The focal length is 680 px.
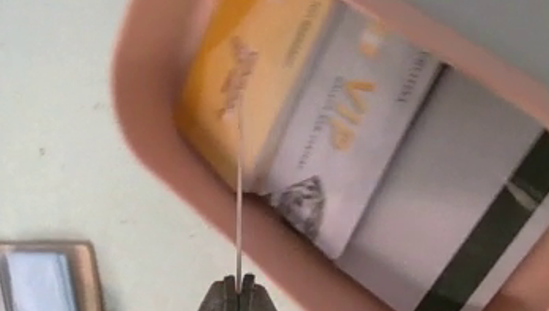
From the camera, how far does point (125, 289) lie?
361 mm

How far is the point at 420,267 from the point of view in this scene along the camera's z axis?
0.24 meters

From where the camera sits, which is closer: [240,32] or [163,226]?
[240,32]

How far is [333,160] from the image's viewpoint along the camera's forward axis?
0.816ft

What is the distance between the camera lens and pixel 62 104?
1.225 feet

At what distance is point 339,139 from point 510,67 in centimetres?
6.1

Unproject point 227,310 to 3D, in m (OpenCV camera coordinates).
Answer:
(-0.009, 0.028, 0.122)

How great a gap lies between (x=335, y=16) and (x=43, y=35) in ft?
0.66

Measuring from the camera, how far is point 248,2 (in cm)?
26.8

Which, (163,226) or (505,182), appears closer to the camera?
(505,182)

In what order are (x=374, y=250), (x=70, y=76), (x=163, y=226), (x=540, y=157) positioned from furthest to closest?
(x=70, y=76) → (x=163, y=226) → (x=374, y=250) → (x=540, y=157)

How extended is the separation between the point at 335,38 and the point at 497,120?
62 mm

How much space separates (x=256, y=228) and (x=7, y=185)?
225mm

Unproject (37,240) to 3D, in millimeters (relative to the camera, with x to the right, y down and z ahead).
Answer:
(-145, 52, 405)

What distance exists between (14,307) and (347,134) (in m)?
0.28

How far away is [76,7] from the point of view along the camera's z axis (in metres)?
0.36

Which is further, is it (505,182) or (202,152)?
(202,152)

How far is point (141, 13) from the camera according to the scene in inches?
10.82

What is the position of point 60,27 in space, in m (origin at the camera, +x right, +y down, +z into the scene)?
(-0.115, -0.068, 0.366)

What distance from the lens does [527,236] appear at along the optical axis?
0.729 feet

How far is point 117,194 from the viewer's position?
355 mm

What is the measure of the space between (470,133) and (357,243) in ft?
0.19

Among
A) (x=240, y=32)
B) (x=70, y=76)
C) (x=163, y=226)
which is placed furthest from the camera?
(x=70, y=76)
